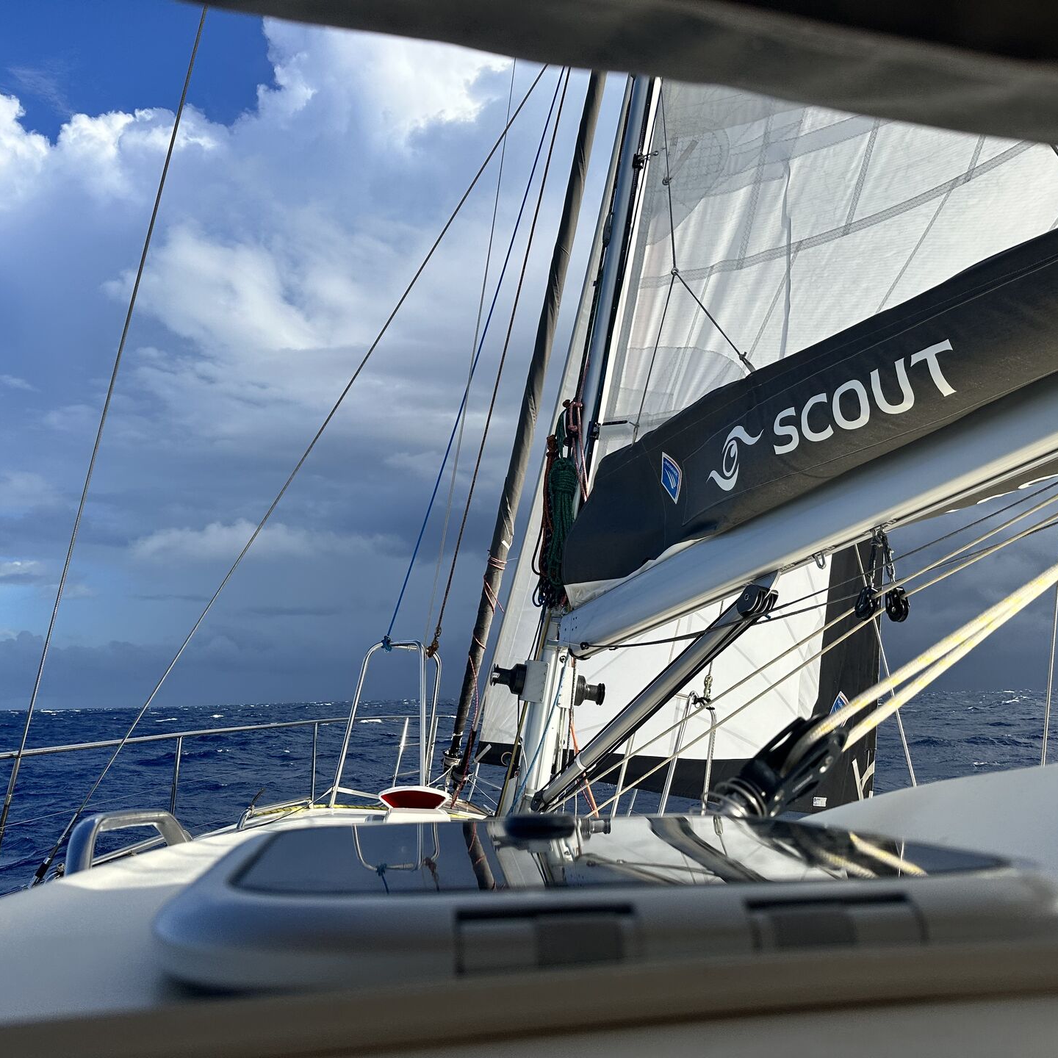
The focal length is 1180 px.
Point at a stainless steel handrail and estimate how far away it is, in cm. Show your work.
Position in the image: (118, 823)
Edge pixels: (66, 849), (176, 820)
Size in pixels = sqrt((176 - 66)^2 + (849 - 820)^2) = 114 px
True size: about 29.7 cm
Distance = focal length * true size / size in pixels = 1180 * 29.7 / 114 = 307.4 cm
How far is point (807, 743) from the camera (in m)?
3.13
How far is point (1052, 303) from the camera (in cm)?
302.4
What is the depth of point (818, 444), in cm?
344.7
